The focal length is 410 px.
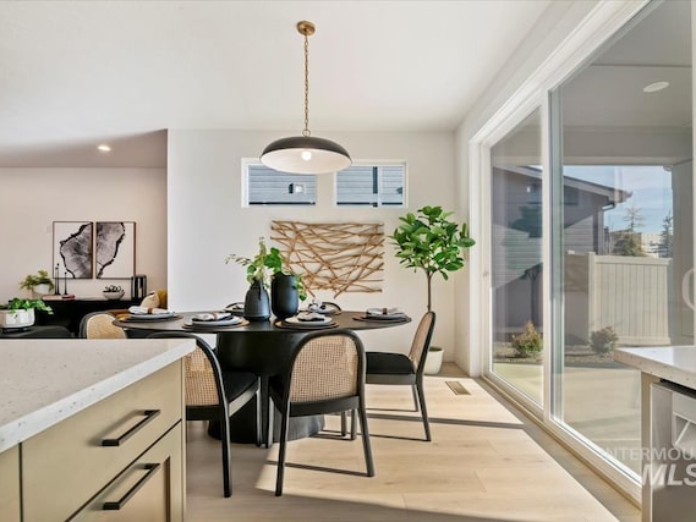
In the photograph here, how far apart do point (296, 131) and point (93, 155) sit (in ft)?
9.78

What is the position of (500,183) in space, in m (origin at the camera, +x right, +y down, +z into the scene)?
(1.41, -0.71, 3.73)

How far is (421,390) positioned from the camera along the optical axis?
7.99ft

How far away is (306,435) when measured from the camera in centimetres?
255

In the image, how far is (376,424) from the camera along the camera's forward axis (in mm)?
2752

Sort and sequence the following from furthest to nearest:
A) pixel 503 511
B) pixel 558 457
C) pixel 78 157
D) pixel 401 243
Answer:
pixel 78 157
pixel 401 243
pixel 558 457
pixel 503 511

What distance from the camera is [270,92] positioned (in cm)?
362

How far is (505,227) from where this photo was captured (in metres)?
3.58

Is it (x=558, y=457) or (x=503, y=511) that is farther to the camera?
(x=558, y=457)

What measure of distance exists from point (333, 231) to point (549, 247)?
8.43ft

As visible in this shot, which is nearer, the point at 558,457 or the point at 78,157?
the point at 558,457

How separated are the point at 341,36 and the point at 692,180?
2177 millimetres

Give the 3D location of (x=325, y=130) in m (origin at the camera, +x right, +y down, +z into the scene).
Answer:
(-0.24, -1.48, 4.64)

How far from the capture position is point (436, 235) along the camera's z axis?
397cm

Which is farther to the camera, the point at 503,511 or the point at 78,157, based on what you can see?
the point at 78,157

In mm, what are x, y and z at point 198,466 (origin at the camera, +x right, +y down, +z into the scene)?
(-795, 1098, 2212)

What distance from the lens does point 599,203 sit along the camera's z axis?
2105 mm

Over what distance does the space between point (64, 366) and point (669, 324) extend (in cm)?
206

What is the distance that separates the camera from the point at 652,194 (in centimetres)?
173

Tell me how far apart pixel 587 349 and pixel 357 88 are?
2669 mm

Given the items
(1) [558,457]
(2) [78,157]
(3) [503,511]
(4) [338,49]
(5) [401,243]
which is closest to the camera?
(3) [503,511]

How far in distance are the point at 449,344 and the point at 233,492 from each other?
3.23 metres

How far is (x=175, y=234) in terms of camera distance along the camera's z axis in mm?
4644
